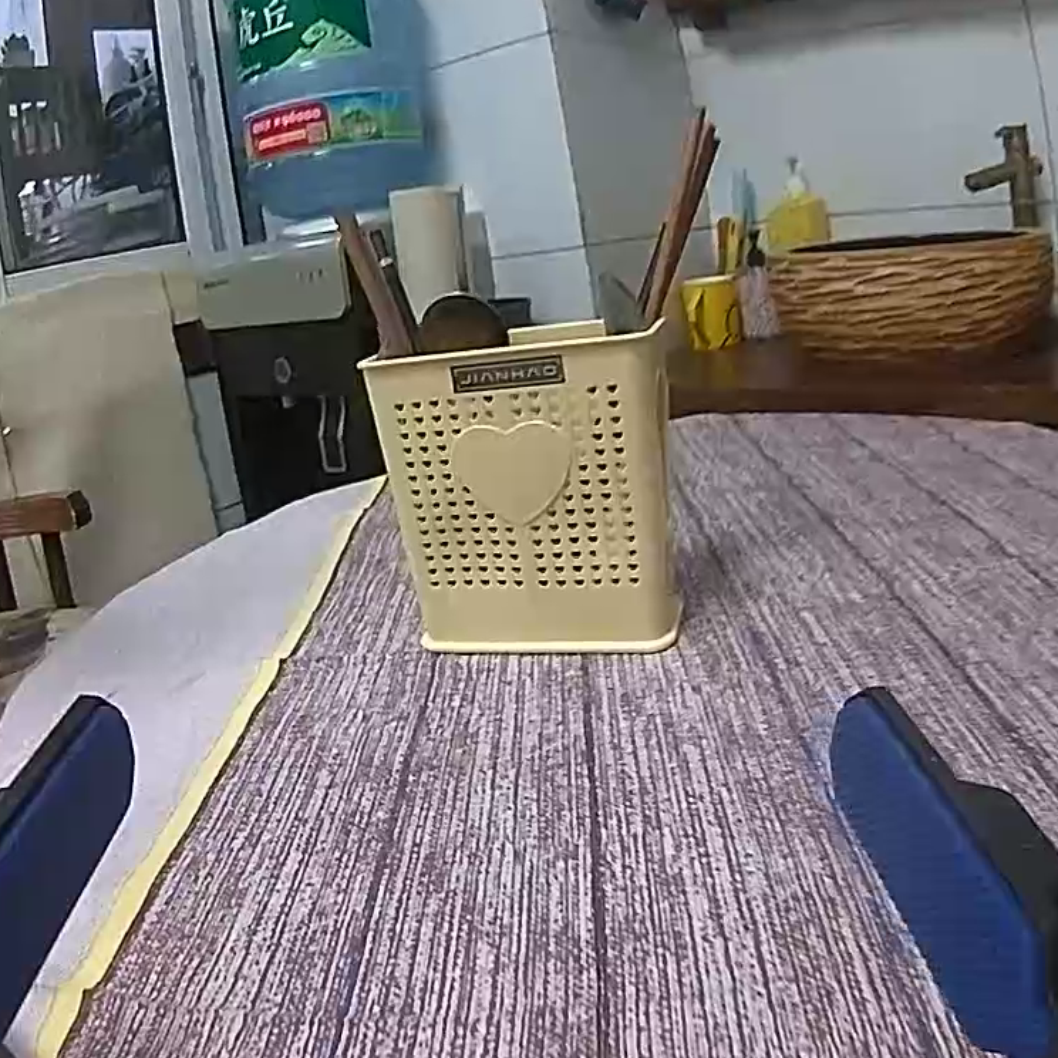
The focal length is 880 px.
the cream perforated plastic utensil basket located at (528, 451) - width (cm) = 13.2
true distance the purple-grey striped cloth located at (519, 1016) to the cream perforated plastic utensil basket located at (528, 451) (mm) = 247
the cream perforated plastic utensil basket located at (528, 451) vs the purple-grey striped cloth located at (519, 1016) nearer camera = purple-grey striped cloth
